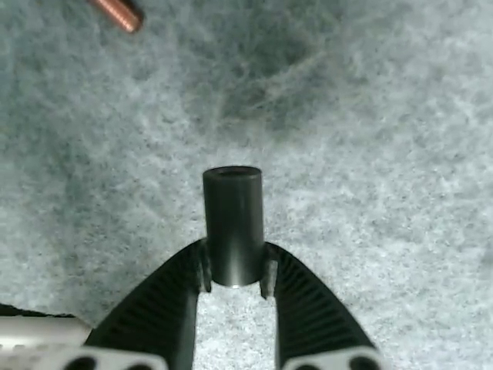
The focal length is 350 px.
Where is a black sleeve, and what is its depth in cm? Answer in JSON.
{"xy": [233, 222], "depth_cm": 10.9}
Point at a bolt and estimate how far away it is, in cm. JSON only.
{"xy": [119, 13], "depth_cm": 13.1}
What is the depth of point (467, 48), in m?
0.15
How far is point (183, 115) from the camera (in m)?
0.15
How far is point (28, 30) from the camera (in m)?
0.14
